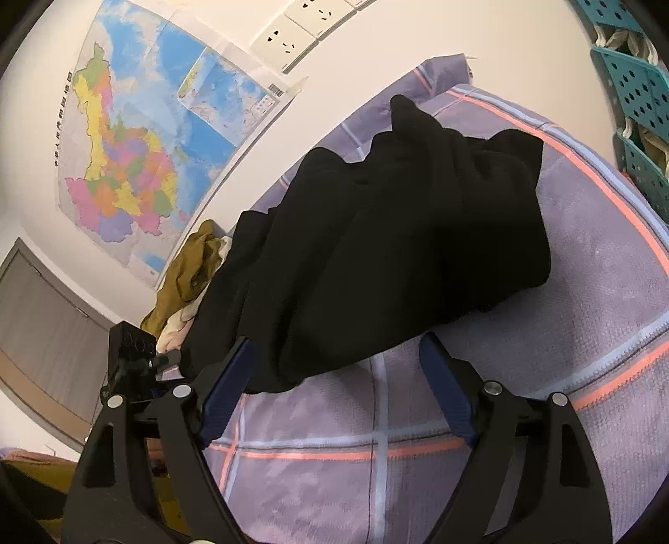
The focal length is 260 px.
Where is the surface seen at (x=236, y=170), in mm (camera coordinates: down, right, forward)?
(-214, -205, 479)

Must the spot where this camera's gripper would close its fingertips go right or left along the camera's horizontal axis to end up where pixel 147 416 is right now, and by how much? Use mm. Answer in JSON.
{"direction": "left", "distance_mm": 66}

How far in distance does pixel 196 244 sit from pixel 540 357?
59.2 cm

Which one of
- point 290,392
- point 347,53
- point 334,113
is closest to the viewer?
point 290,392

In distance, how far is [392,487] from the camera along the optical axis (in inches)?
3.49

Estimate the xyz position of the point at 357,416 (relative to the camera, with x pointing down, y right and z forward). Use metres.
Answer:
(0.080, 0.012, 0.127)

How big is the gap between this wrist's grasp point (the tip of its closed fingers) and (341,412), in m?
0.046

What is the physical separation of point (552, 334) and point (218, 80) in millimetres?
545

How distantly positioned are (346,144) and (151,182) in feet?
1.604

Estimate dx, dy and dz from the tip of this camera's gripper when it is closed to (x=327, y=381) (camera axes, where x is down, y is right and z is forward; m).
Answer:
(0.034, -0.006, 0.028)

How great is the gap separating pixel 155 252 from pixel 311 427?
810 millimetres

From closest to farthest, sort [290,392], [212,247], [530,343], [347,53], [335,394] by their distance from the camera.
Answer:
[530,343]
[335,394]
[290,392]
[347,53]
[212,247]

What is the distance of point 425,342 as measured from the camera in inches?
4.19

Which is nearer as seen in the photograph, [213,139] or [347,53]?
[347,53]

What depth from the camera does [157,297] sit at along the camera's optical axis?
0.506 meters

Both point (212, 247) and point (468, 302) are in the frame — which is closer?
point (468, 302)

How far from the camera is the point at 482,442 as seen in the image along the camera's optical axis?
0.050 meters

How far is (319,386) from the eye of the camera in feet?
0.524

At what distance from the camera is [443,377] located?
8.5cm

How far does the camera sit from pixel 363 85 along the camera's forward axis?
1.114ft

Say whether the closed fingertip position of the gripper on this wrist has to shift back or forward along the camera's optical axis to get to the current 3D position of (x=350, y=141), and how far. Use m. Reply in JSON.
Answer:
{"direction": "forward", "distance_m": 0.275}

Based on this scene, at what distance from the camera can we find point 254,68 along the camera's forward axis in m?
0.319

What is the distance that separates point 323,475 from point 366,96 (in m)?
0.478

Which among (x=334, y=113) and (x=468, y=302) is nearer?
(x=468, y=302)

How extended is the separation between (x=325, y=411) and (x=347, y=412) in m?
0.019

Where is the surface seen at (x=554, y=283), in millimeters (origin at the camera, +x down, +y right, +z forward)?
(5, 99, 85)

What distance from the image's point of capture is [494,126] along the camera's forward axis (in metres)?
0.163
